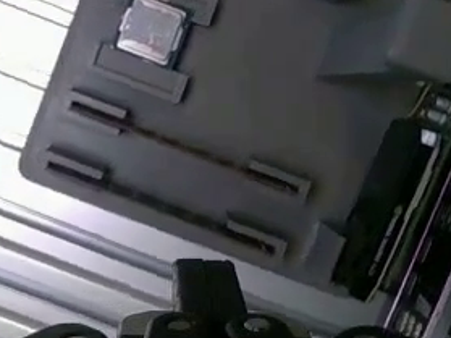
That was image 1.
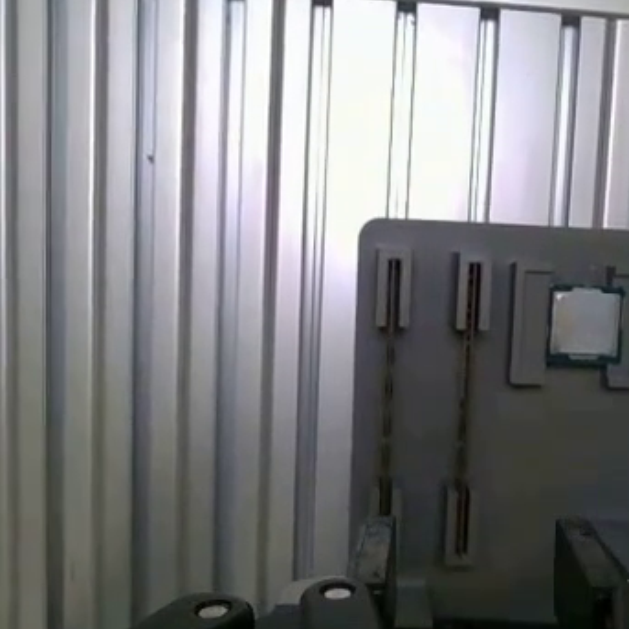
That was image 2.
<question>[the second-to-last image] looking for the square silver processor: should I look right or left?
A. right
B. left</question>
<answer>B</answer>
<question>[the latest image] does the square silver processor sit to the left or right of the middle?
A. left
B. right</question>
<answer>B</answer>
